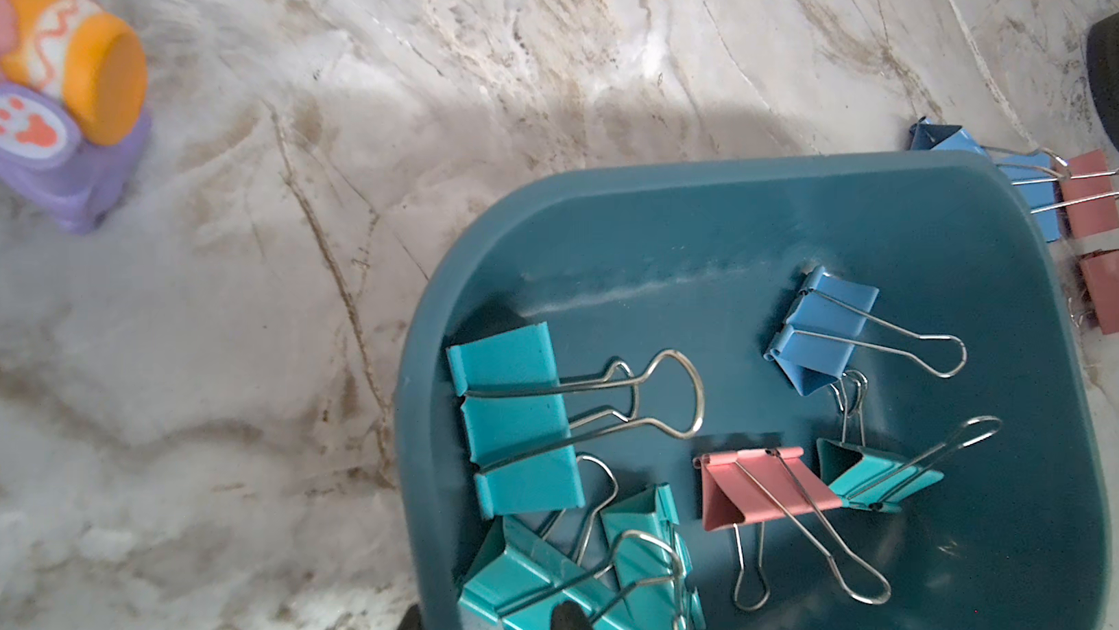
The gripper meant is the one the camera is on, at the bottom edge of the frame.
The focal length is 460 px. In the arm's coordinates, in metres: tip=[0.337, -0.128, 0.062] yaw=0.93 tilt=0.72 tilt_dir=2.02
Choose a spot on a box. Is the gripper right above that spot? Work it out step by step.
Box: pixel (844, 220)
Going straight down, the gripper lands at: (453, 578)
Offset right in the picture ≈ 0.132 m
Offset up in the picture ≈ 0.105 m
Picture right, in the arm's axes = (cos(yaw), sin(yaw)) = (cos(0.93), sin(0.93)) = (0.598, 0.802)
Picture up, in the arm's axes = (-sin(yaw), cos(yaw)) = (-0.802, 0.598)
Move = offset right * picture right + offset up * picture up = 0.132 * (0.598, 0.802) + 0.105 * (-0.802, 0.598) = (-0.005, 0.169) m
Goal = tip + move = (0.337, -0.128) + (-0.005, 0.169) = (0.332, 0.041) m
Distance to move = sqrt((-0.005)^2 + 0.169^2) = 0.169 m
Lined up (within 0.02 m)? 0.169 >= 0.02, so no
